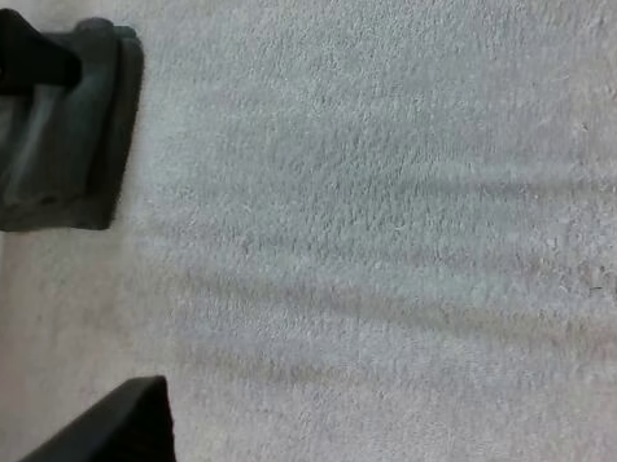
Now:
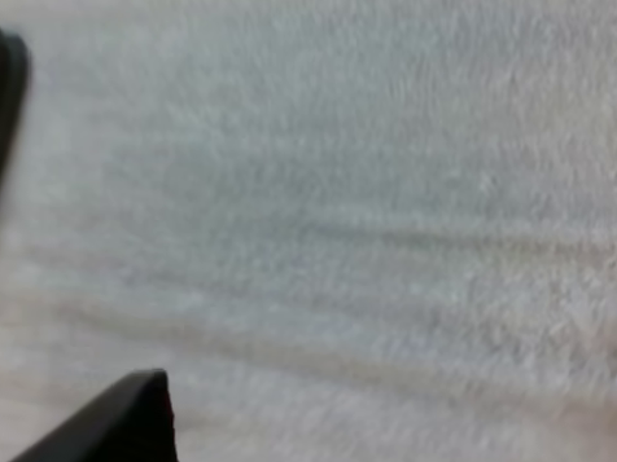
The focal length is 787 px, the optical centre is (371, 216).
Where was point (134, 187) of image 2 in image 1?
[243, 160]
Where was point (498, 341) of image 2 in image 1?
[597, 281]
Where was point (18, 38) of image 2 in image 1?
[130, 30]
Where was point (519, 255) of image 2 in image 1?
[614, 197]
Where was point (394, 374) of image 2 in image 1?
[496, 319]
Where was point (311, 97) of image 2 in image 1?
[402, 61]
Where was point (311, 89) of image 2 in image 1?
[402, 53]
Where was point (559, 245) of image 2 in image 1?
out of view
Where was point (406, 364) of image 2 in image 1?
[507, 309]
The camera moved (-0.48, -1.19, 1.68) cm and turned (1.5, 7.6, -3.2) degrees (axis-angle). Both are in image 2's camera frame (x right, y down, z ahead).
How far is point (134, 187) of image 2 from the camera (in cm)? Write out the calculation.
Match in image 1: (243, 160)
Lens distortion: small
Without the rotation = (243, 160) rotated by (-1.5, -7.6, 3.2) degrees = (136, 169)
Disparity in y = 169 - 187 = -18 px
Pixels from centre = 169 - 216 = -47 px
Depth = (focal length × move down - pixels from centre × move ahead) / disparity = (787 × (-1.19) - (-47) × 1.68) / (-18) = (-936.53 - (-78.96)) / (-18) = -857.57 / (-18) = 47.6 cm
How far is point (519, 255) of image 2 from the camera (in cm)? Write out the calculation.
Match in image 1: (614, 197)
Lens distortion: small
Without the rotation = (614, 197) rotated by (-1.5, -7.6, 3.2) degrees = (504, 228)
Disparity in y = 228 - 255 = -27 px
Pixels from centre = 228 - 216 = 12 px
Depth = (focal length × move down - pixels from centre × move ahead) / disparity = (787 × (-1.19) - 12 × 1.68) / (-27) = (-936.53 - 20.16) / (-27) = -956.69 / (-27) = 35.4 cm
